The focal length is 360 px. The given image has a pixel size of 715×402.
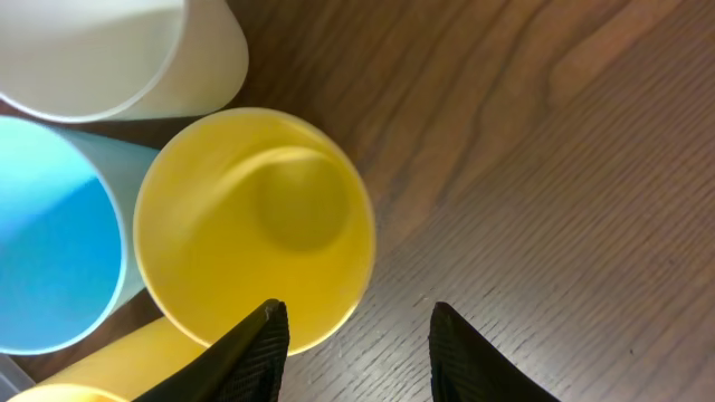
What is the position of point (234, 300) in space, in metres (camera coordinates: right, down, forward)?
(-0.046, 0.039, 0.138)

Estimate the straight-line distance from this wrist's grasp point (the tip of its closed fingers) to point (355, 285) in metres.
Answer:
0.024

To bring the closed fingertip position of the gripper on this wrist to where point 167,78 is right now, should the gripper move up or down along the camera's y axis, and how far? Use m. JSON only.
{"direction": "up", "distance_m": 0.072}

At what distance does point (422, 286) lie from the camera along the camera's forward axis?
0.642 ft

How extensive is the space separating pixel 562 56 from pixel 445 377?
168mm

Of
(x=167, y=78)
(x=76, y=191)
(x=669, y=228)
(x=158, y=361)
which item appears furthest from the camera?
(x=669, y=228)

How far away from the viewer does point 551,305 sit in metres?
0.194

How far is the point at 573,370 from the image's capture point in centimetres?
19.7

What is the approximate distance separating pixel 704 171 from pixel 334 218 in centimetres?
19.0

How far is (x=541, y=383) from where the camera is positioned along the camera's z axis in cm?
19.9

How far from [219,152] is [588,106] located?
0.177 metres

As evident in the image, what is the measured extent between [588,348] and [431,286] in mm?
92

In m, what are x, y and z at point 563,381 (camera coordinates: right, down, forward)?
(0.116, 0.101, 0.198)

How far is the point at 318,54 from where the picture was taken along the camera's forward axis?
0.184 m

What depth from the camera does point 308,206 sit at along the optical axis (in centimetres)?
19.1

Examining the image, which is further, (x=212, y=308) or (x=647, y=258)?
(x=647, y=258)

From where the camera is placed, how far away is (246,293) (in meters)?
0.146

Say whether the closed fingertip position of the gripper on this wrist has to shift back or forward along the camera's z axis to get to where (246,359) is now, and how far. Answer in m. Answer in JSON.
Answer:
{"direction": "back", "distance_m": 0.019}

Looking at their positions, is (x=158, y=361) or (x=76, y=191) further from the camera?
(x=76, y=191)

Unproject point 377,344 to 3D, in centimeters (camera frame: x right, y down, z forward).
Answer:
(1.3, 8.0, 20.1)

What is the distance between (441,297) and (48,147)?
184 millimetres

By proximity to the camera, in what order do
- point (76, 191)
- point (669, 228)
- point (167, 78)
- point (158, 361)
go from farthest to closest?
point (669, 228) > point (76, 191) > point (158, 361) > point (167, 78)

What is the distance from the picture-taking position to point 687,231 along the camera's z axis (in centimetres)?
18.6

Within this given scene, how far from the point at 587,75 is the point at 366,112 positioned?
4.39 inches

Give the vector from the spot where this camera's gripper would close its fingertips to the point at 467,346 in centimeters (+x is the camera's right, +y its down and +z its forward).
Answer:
(2.3, -0.5, -2.3)

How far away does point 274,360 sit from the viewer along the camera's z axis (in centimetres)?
9.4

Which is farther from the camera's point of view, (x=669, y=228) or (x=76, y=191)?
(x=669, y=228)
